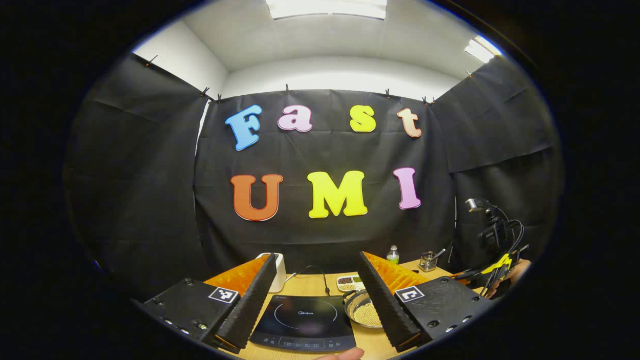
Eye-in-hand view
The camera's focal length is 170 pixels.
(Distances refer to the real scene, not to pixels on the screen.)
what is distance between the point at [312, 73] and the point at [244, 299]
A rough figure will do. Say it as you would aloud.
one hundred sixty-seven centimetres
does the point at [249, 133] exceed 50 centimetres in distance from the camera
yes
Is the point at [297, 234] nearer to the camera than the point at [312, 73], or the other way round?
the point at [297, 234]
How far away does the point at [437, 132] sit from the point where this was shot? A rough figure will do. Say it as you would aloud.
ninety-eight centimetres
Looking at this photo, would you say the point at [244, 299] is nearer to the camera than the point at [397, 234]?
yes
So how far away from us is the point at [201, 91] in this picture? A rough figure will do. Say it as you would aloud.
eighty-eight centimetres
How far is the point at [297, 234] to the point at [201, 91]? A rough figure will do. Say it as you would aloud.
one hundred forty-four centimetres
